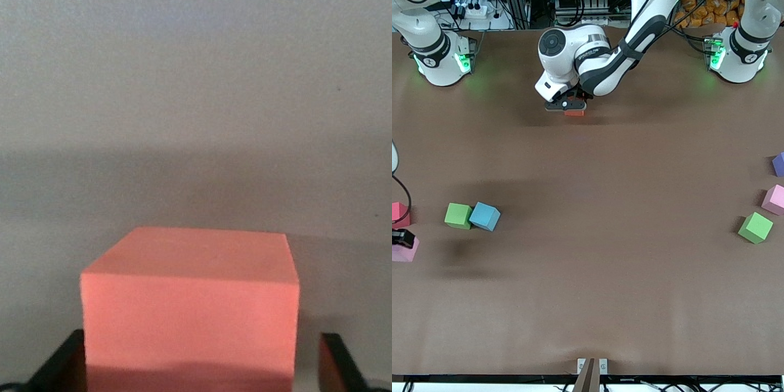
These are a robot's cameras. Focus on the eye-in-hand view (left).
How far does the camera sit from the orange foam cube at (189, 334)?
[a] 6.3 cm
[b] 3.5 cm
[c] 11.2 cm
c
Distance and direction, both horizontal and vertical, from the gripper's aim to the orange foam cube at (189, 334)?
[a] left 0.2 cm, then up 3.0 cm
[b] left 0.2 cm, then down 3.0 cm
a
